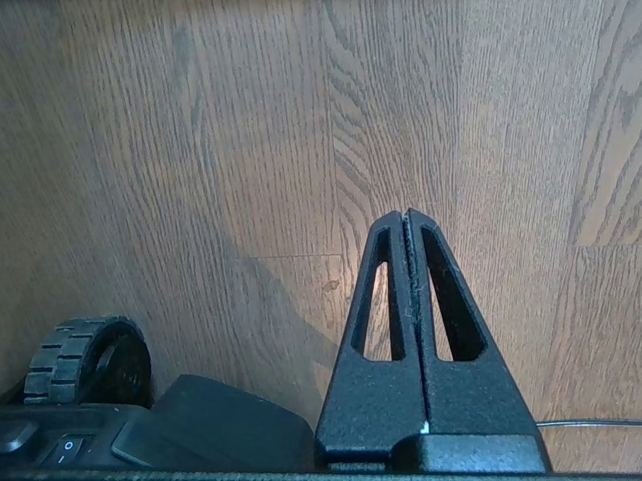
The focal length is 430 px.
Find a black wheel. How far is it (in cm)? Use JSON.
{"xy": [89, 368], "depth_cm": 43.2}
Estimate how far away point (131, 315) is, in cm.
52.6
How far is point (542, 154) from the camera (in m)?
0.429
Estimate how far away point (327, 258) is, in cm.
48.5
